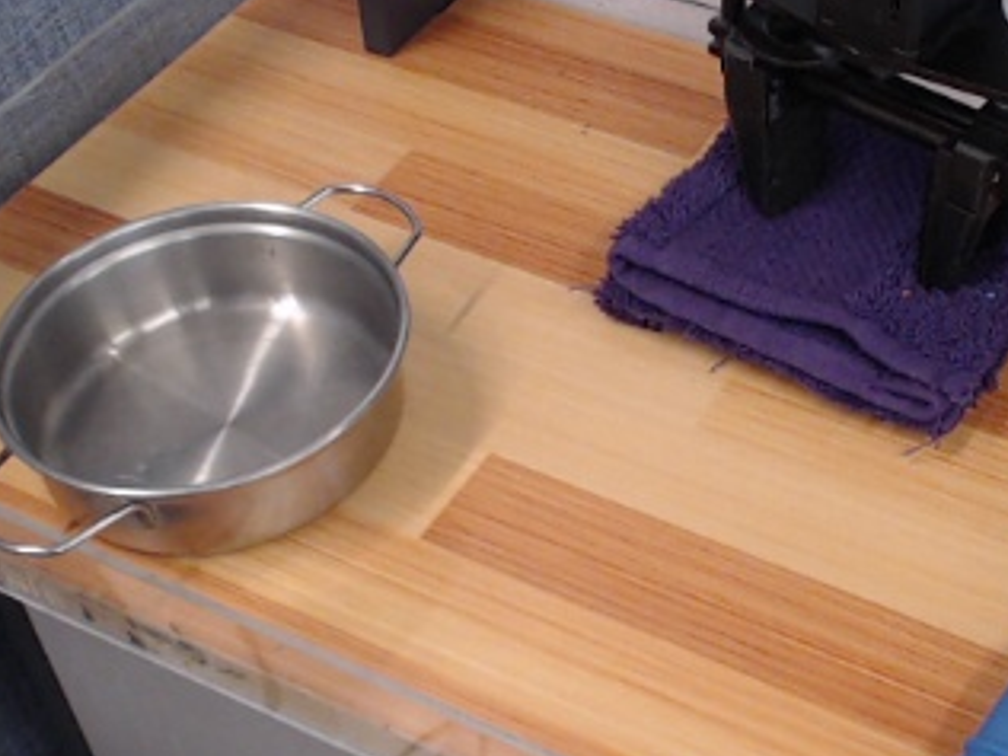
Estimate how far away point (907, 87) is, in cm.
48.1
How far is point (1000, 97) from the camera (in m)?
0.451
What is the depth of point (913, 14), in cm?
44.8
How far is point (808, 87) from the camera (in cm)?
49.1
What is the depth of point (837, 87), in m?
0.485
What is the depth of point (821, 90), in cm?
48.9
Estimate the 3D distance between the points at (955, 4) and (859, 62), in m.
0.027
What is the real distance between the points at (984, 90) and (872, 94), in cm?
3.6
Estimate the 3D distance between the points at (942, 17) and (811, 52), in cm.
4.3
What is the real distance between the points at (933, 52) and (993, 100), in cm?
2.0
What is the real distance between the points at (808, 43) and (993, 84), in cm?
6.1
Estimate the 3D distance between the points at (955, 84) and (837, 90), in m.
0.041
